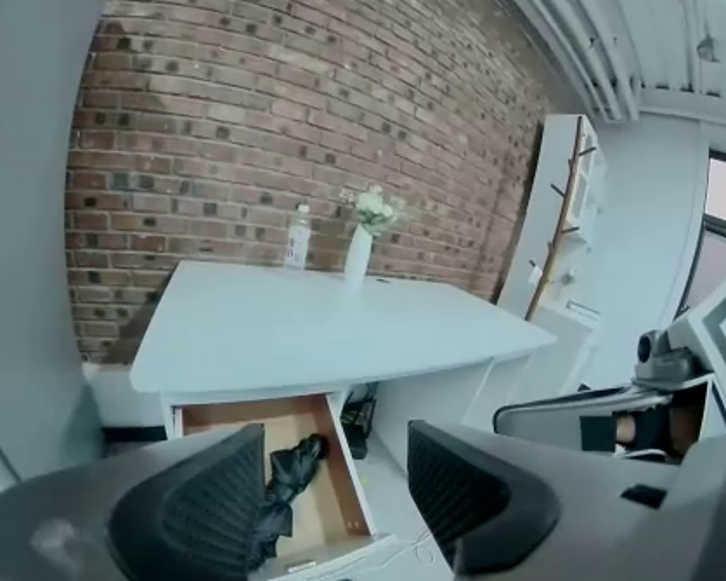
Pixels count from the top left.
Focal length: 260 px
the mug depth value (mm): mug not visible
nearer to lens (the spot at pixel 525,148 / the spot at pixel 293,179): spot at pixel 293,179
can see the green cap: NO
